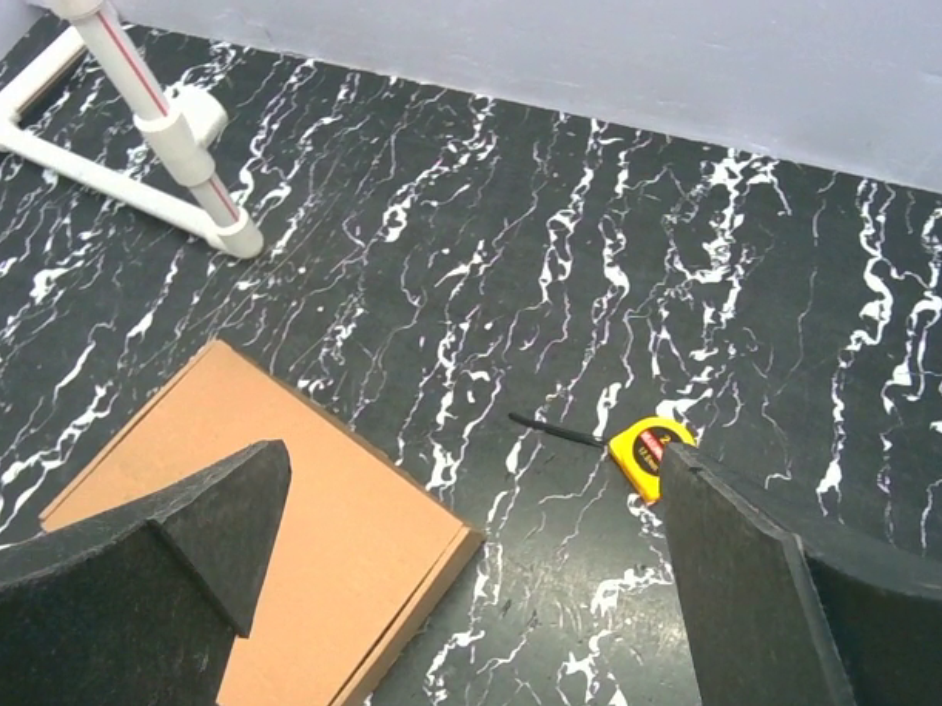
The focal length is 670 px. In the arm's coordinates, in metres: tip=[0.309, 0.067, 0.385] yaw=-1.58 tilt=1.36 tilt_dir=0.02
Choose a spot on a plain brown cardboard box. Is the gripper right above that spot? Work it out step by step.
Plain brown cardboard box: at (373, 551)
Going straight down, the gripper lands at: (540, 641)
Gap right in the picture ≈ -0.107 m
Gap up in the picture ≈ 0.051 m
Picture right, in the arm's axes = (cos(yaw), sin(yaw)) = (cos(-1.58), sin(-1.58)) = (-0.009, -1.000)
Picture up, in the arm's axes = (-sin(yaw), cos(yaw)) = (1.000, -0.009)
Move = gap right × picture right + gap up × picture up = -0.107 × (-0.009, -1.000) + 0.051 × (1.000, -0.009) = (0.052, 0.107) m
Goal = tip + move = (0.309, 0.067) + (0.052, 0.107) = (0.361, 0.174) m
Distance to move = √(0.052² + 0.107²) = 0.119 m
Lined up (within 0.02 m)? 0.119 ≥ 0.02, so no
